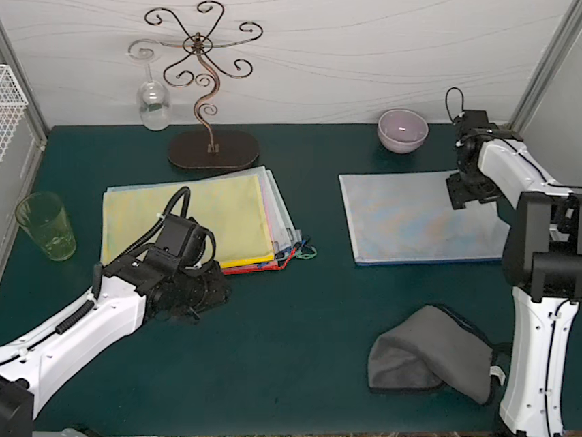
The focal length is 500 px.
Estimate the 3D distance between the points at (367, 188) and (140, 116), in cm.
52.1
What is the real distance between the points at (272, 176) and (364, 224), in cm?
23.4
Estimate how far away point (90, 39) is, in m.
1.048
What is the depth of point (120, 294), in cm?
57.8
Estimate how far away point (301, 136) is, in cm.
119.5
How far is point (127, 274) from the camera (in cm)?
61.4
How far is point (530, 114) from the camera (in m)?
1.209
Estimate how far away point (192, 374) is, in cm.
85.6
